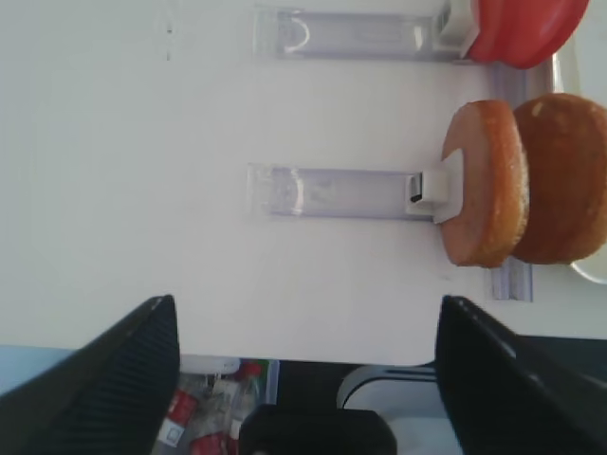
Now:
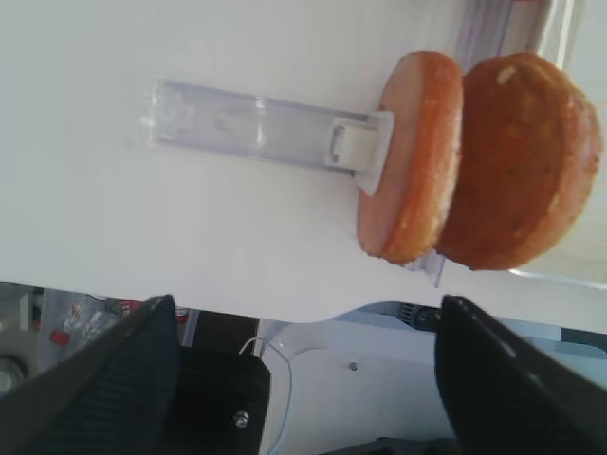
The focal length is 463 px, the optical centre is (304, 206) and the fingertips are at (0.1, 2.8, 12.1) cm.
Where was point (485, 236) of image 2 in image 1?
[564, 225]
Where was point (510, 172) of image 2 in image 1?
[567, 170]
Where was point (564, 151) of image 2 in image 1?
[602, 137]
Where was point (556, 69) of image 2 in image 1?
[573, 93]
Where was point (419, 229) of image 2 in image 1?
[511, 212]
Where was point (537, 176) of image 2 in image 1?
[588, 162]
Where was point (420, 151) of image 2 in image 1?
[494, 151]
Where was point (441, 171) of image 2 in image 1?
[515, 163]
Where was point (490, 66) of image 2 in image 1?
[523, 108]
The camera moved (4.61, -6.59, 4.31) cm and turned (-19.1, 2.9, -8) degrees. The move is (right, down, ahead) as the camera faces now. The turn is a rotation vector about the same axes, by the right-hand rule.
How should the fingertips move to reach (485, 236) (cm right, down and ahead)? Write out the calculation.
Match in image 1: (564, 225)
Lens distortion: small
Without the rotation = (564, 225) rotated by (19.1, -2.9, 8) degrees = (547, 104)
Disparity in y = 104 - 236 = -132 px
Pixels from centre = 104 - 206 = -102 px
Depth = (focal length * move down - pixels from centre * move ahead) / disparity = (463 * (-6.59) - (-102) * 4.31) / (-132) = (-3051.17 - (-439.62)) / (-132) = -2611.55 / (-132) = 19.8 cm
Right of the camera = (x - centre x) * depth / focal length = (485 - 304) * 19.8 / 463 = 7.7 cm
Down from the camera = (y - centre y) * depth / focal length = (236 - 206) * 19.8 / 463 = 1.3 cm
Offset = (right, down, depth) - fingertips = (7.7, 1.3, 19.8) - (0.1, 2.8, 12.1) = (7.6, -1.5, 7.7) cm
Is that point where the fingertips would close? no
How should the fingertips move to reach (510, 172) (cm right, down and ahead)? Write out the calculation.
Match in image 1: (567, 170)
Lens distortion: small
Without the rotation = (567, 170) rotated by (19.1, -2.9, 8) degrees = (568, 47)
Disparity in y = 47 - 172 = -125 px
Pixels from centre = 47 - 206 = -159 px
Depth = (focal length * move down - pixels from centre * move ahead) / disparity = (463 * (-6.59) - (-159) * 4.31) / (-125) = (-3051.17 - (-685.29)) / (-125) = -2365.88 / (-125) = 18.9 cm
Right of the camera = (x - centre x) * depth / focal length = (510 - 304) * 18.9 / 463 = 8.4 cm
Down from the camera = (y - centre y) * depth / focal length = (172 - 206) * 18.9 / 463 = -1.4 cm
Offset = (right, down, depth) - fingertips = (8.4, -1.4, 18.9) - (0.1, 2.8, 12.1) = (8.3, -4.2, 6.8) cm
Is that point where the fingertips would close? no
